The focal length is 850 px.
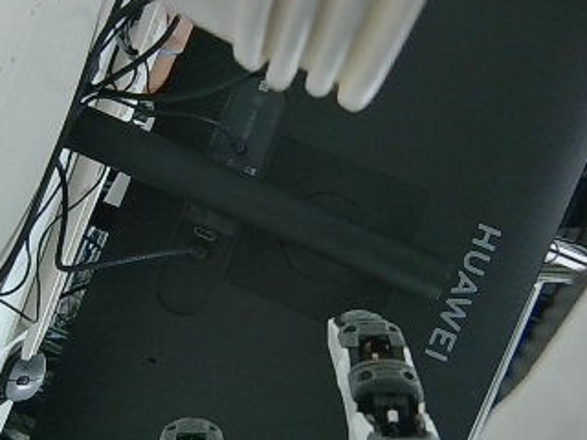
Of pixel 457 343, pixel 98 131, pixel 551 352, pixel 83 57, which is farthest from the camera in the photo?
pixel 457 343

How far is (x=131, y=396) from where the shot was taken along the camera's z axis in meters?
0.664

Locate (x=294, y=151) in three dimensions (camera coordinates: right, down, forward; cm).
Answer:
(0.0, -5.3, 66.4)

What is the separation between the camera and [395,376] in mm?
217

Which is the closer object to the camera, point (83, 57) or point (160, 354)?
point (83, 57)

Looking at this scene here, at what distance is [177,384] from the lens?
66.0 cm

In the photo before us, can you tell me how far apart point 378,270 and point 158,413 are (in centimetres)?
21.4

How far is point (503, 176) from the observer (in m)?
0.656

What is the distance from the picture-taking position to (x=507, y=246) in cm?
65.5

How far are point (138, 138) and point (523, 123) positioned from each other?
288mm

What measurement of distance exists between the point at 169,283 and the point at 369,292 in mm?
155

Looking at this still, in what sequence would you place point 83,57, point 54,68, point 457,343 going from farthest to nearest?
point 457,343, point 83,57, point 54,68

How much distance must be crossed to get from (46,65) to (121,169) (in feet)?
0.535

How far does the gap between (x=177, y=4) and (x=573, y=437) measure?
3.39 inches

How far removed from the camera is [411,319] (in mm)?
650

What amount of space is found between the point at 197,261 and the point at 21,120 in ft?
0.894

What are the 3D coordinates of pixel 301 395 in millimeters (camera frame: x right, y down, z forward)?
(6, 135, 651)

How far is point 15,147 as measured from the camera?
1.376 feet

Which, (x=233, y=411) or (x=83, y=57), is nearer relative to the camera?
(x=83, y=57)

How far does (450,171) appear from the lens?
65.6 centimetres

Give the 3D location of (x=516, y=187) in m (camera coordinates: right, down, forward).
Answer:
(0.165, -0.023, 0.656)

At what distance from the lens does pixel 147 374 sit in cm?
66.3

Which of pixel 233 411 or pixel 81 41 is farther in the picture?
pixel 233 411
